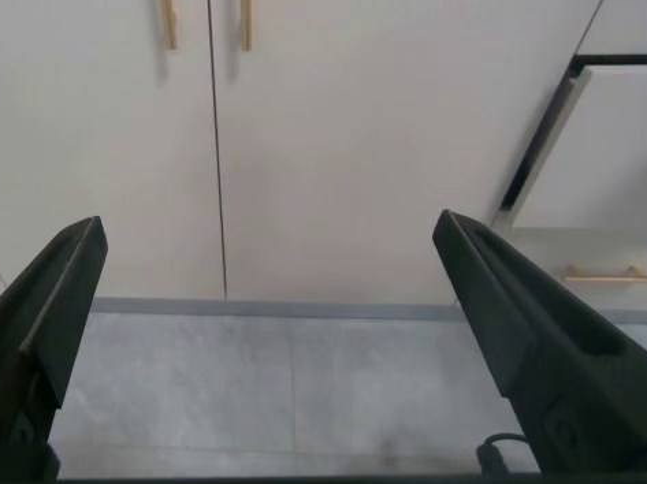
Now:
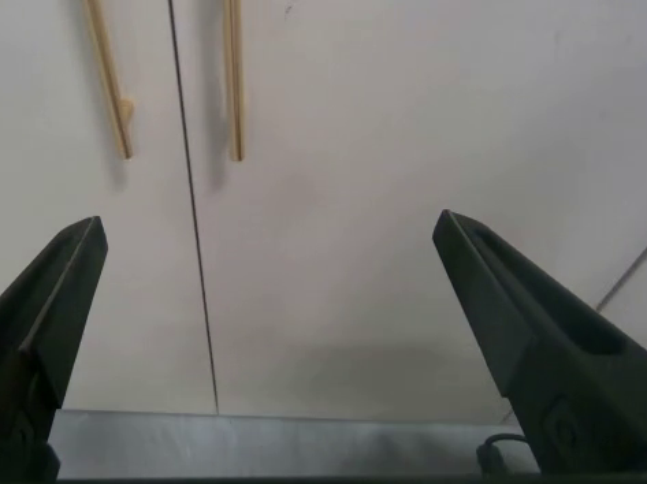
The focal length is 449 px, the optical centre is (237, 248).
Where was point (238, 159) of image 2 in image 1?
[245, 52]
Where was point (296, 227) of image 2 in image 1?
[284, 109]
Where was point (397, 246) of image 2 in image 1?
[354, 125]
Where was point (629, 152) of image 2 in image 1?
[499, 48]
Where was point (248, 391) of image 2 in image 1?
[249, 268]
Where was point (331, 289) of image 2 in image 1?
[310, 164]
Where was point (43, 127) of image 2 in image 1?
[119, 30]
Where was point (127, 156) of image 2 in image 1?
[172, 48]
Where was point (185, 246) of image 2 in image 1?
[207, 126]
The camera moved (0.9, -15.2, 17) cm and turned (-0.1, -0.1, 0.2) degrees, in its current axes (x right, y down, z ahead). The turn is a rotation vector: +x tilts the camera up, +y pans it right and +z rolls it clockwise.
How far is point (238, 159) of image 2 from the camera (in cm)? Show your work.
Match in image 1: (245, 52)
Lens distortion: small
Corrected for the turn = (245, 52) rotated by (0.1, 0.1, -0.2) degrees = (245, 51)
Parallax in y = 51 - 159 = -108 px
Pixels from centre = 51 - 248 = -197 px
Depth = (focal length × move down - pixels from centre × move ahead) / parallax = (449 × (-15.2) - (-197) × 17) / (-108) = (-6824.8 - (-3349)) / (-108) = -3475.8 / (-108) = 32.2 cm
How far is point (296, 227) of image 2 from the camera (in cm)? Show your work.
Match in image 1: (284, 109)
Lens distortion: small
Corrected for the turn = (284, 109) rotated by (0.1, 0.1, -0.2) degrees = (284, 108)
Parallax in y = 108 - 227 = -119 px
Pixels from centre = 108 - 248 = -140 px
Depth = (focal length × move down - pixels from centre × move ahead) / parallax = (449 × (-15.2) - (-140) × 17) / (-119) = (-6824.8 - (-2380)) / (-119) = -4444.8 / (-119) = 37.4 cm
